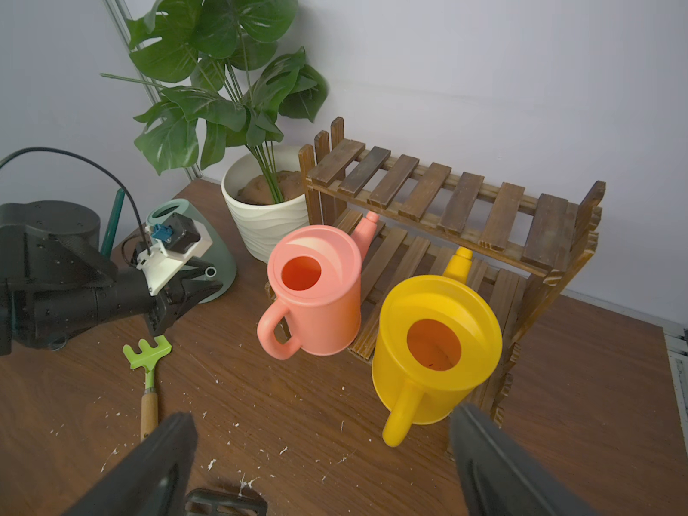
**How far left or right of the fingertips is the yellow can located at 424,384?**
Right 8 centimetres

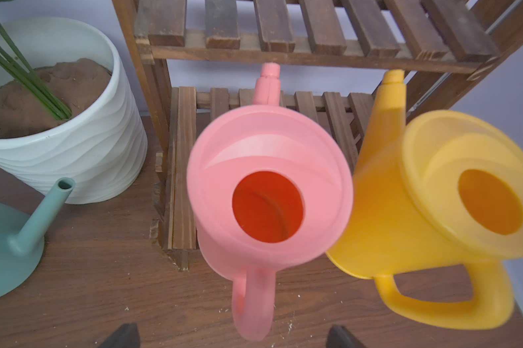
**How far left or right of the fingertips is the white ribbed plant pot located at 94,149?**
Left 18 centimetres

